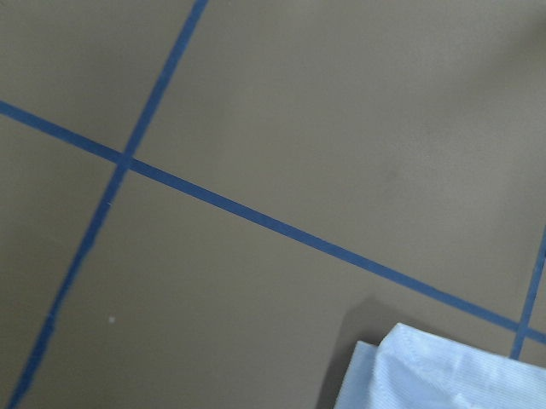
Depth ordering question: the point at (31, 89) in front of the point at (502, 17) relative to the camera?
Answer:
yes
how far is it the point at (235, 248) to the point at (208, 234)
No need to be exact. Write numbers in words.
Answer:
three centimetres
What's the camera depth reading for the point at (208, 234)? No need to be exact. Write numbers in words.
Answer:
thirty-five centimetres
Camera-to-point at (416, 166) range? No need to be exact. Write numbers in words.
Answer:
thirty-nine centimetres
How much distance separates the camera from the point at (235, 248)? No need to be exact. Write numbers in words.
Answer:
thirty-five centimetres
Distance, the point at (212, 182) to the point at (38, 54)? No need to be exact. Write numbers in words.
Answer:
nineteen centimetres
